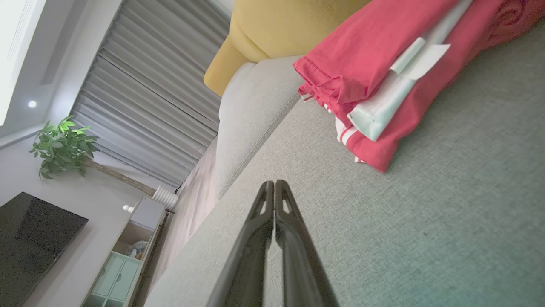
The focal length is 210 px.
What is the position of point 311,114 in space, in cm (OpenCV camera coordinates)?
(5.6, -8.2, 30.9)

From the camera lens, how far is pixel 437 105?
0.510ft

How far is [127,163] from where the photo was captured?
145.53 inches

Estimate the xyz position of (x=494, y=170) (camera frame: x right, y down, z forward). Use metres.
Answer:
(0.123, 0.000, 0.111)

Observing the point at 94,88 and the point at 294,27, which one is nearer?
the point at 294,27

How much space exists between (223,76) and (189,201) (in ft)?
5.531

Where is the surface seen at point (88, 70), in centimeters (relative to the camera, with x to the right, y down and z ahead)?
(-269.0, -146.4, 296.2)

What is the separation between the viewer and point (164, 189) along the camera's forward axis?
10.892 ft

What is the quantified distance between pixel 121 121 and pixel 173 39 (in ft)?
5.078

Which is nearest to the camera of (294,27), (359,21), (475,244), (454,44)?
(475,244)

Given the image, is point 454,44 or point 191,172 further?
point 191,172

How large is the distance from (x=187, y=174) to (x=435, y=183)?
424.0 cm

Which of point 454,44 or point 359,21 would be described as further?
point 359,21

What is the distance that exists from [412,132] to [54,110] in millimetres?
4601

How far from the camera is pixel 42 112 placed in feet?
9.866

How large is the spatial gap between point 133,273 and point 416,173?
2.613 m

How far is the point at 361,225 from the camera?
0.513 feet

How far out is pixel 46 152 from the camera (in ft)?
8.510

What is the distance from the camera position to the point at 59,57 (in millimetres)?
2736

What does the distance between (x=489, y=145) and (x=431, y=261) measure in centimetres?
7.6

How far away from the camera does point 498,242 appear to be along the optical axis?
0.097 meters

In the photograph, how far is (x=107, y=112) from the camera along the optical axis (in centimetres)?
330.1

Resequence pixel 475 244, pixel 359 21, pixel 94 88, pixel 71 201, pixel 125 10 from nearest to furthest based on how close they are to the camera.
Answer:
pixel 475 244, pixel 359 21, pixel 71 201, pixel 125 10, pixel 94 88
